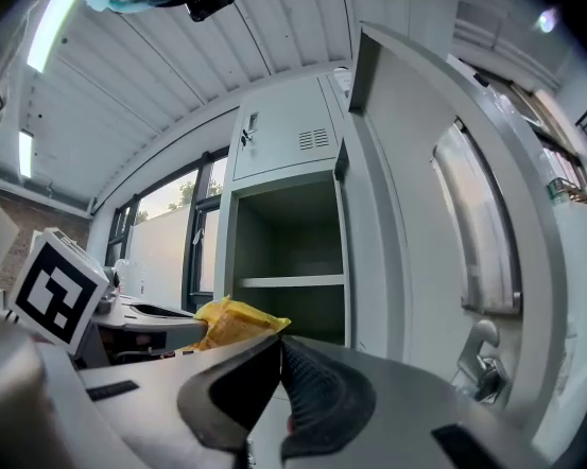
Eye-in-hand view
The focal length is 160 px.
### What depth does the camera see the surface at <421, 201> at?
I'd say 96 mm.

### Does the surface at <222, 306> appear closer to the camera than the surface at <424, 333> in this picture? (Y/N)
N

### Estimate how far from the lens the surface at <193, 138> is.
1450 mm, roughly.

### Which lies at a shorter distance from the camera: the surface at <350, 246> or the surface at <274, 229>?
It looks like the surface at <350, 246> is nearer.

